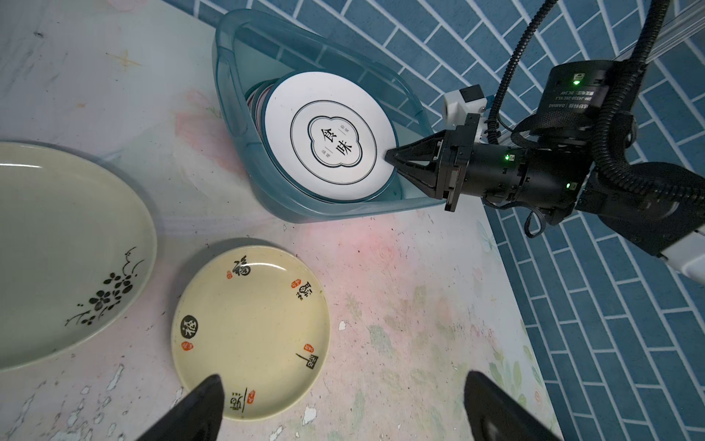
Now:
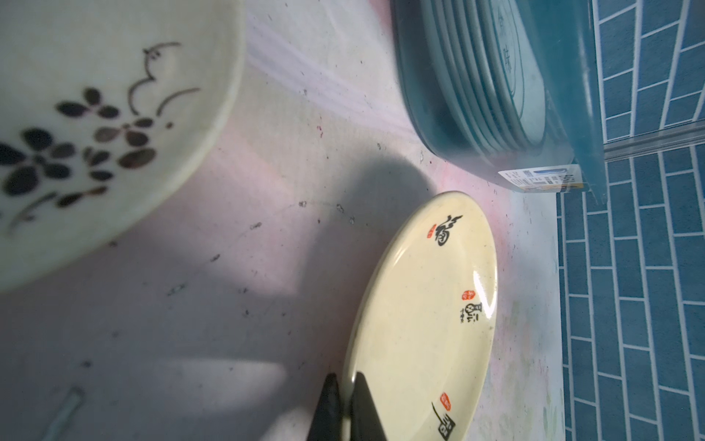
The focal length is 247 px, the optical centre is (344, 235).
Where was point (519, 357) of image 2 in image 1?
[435, 326]
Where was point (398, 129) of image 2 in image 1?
[261, 221]
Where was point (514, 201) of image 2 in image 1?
[402, 217]
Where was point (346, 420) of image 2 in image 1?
moved
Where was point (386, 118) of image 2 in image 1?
[250, 220]
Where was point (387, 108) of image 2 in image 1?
[249, 215]
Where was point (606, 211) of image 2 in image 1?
hidden
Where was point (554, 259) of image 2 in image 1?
[484, 239]
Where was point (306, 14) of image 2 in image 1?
[190, 200]
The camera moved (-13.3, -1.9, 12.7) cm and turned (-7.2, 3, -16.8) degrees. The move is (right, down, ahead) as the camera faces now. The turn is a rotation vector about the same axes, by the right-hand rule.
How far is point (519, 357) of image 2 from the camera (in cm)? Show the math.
In image 1: (435, 326)
Lens distortion: small, but non-square pixels can throw off triangulation
Estimated depth ≈ 31.5 cm
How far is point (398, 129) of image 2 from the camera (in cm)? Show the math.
In image 1: (261, 221)
Lens distortion: small
Corrected for the turn = (261, 221) rotated by (7.2, -3, 16.8) degrees = (257, 163)
Shift in x = 257 − 398 = -141 px
Pixels from centre = 257 − 344 = -87 px
Depth = (focal length × move right − pixels from centre × move ahead) ÷ shift = (247 × (-13.3) − (-87) × 12.7) ÷ (-141) = (-3285.1 − (-1104.9)) ÷ (-141) = -2180.2 ÷ (-141) = 15.5 cm
